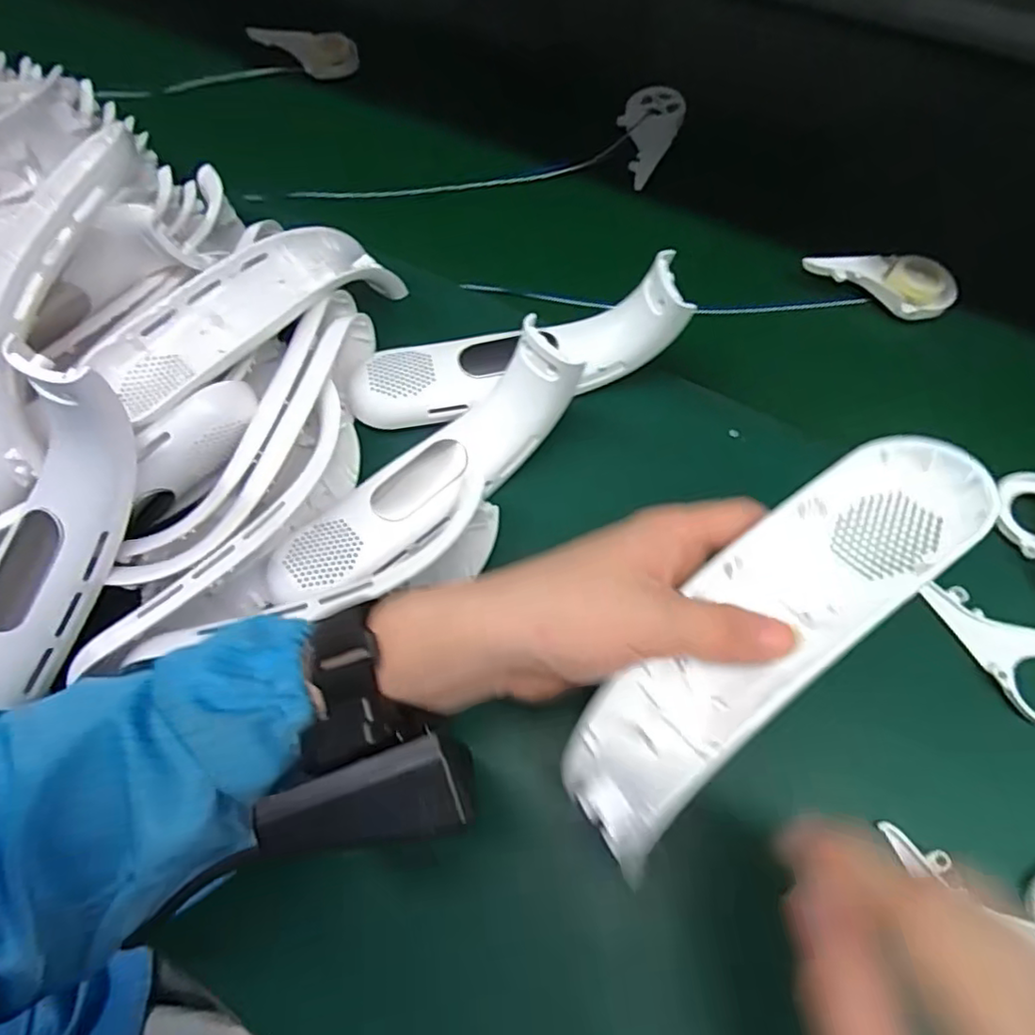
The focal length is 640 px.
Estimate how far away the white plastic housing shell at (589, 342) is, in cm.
37.0
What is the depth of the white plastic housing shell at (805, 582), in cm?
23.7
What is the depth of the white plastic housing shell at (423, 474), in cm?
34.0
